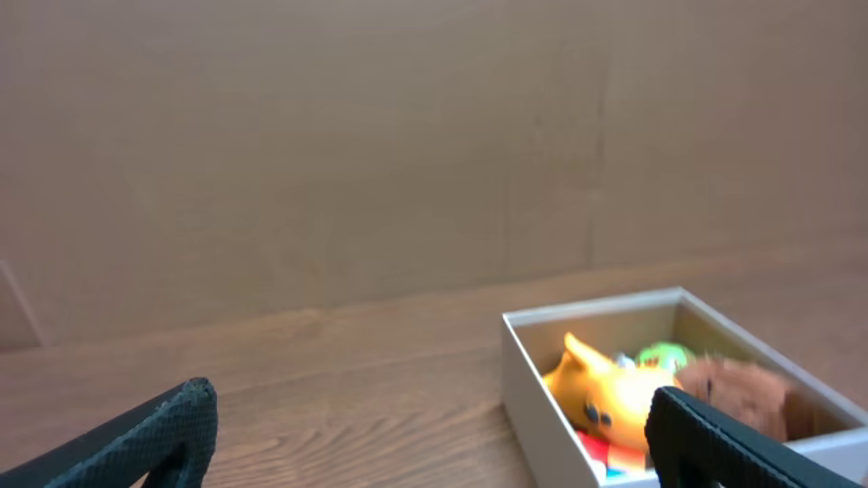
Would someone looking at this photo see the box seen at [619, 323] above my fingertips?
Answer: yes
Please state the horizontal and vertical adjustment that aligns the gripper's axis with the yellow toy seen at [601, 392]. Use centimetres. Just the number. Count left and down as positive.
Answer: [-12.4, 17.1]
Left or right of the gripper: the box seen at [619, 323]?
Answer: right
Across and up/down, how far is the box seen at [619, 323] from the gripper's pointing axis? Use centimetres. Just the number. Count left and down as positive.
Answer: [-18.0, 18.6]
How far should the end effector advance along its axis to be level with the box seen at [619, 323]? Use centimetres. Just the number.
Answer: 28.4
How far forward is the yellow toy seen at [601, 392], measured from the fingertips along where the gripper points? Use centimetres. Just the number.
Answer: 17.6
